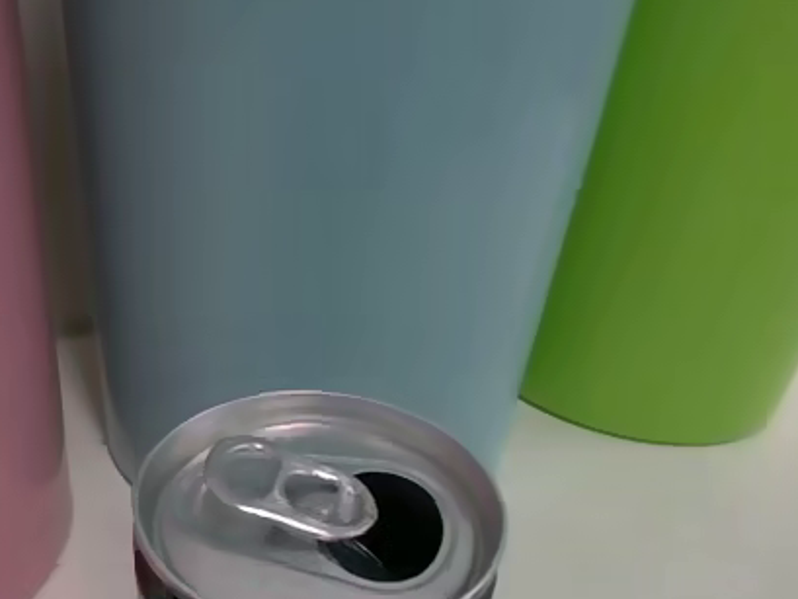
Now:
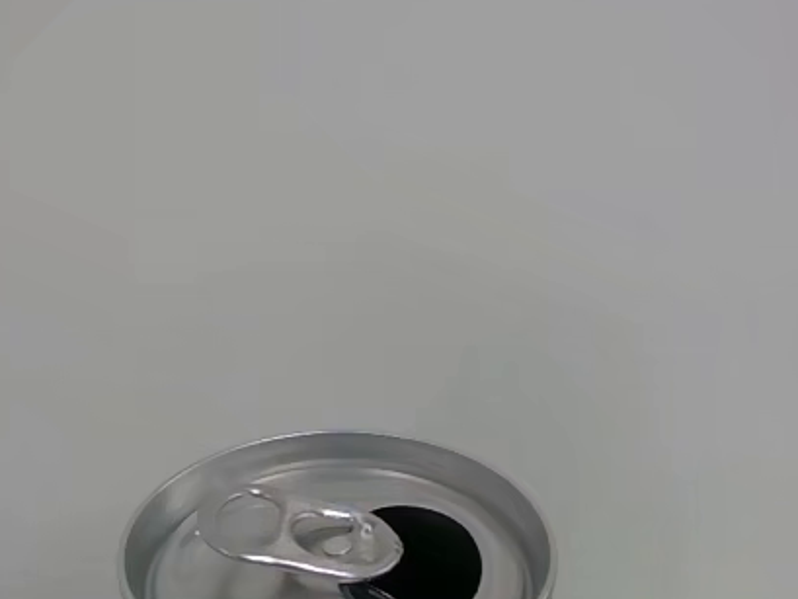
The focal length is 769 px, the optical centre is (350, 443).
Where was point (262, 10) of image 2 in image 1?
out of view
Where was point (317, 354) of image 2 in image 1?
out of view
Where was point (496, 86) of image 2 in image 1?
out of view
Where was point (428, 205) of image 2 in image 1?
out of view
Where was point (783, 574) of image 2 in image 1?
out of view
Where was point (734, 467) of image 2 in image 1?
out of view
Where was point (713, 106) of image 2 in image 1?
out of view
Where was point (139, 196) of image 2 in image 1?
out of view
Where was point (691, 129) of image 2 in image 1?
out of view
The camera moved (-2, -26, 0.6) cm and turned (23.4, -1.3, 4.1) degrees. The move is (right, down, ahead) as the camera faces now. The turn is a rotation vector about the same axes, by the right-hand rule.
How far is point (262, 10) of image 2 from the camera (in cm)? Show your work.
Match in image 1: out of view, so can't triangulate
Estimated depth ≈ 25.8 cm
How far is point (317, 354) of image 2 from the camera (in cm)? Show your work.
Match in image 1: out of view, so can't triangulate
Estimated depth ≈ 27.4 cm
